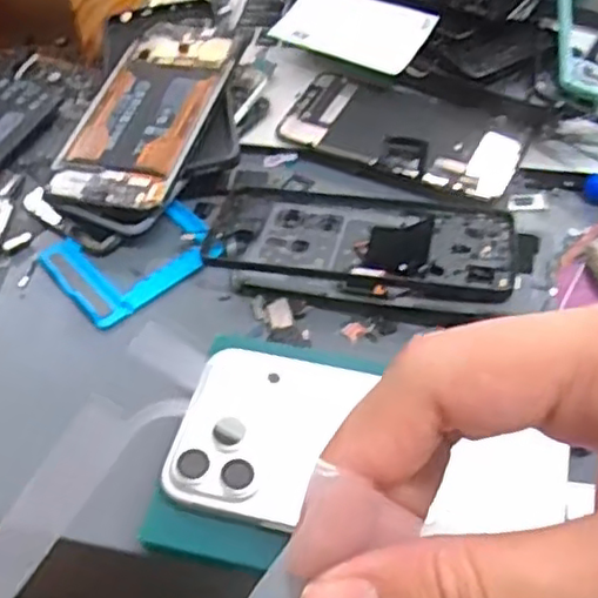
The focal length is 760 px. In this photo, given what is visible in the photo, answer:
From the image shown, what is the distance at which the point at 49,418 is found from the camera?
15.65 inches

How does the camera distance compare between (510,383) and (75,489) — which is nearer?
(510,383)

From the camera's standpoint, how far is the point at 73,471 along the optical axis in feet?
1.292

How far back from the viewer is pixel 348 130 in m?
0.473

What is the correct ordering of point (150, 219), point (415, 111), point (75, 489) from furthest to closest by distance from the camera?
point (415, 111) → point (150, 219) → point (75, 489)

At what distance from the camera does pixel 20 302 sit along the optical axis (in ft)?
1.364

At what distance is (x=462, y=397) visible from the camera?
0.484 feet

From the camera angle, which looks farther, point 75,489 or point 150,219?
point 150,219

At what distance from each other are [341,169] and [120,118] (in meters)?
0.135

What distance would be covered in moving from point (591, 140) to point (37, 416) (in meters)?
0.355

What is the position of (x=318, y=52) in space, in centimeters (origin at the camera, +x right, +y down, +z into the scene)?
(1.3, -16.3, 50.5)

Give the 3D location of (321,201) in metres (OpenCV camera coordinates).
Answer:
(0.013, -0.058, 0.452)

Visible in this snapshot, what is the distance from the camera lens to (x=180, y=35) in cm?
49.2

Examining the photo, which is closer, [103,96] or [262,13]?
[103,96]

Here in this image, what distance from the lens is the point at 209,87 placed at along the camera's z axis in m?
0.459

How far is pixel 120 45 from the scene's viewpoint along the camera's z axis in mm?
501

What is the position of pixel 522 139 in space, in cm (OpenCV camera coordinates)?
(13.5, -9.7, 45.9)

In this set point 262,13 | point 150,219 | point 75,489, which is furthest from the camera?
point 262,13

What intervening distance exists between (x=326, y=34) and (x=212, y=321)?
0.725 feet

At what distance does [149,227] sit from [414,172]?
6.11 inches

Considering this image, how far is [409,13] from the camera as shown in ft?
1.638

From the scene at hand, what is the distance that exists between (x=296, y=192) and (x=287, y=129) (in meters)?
0.045

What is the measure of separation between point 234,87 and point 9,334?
0.209 m
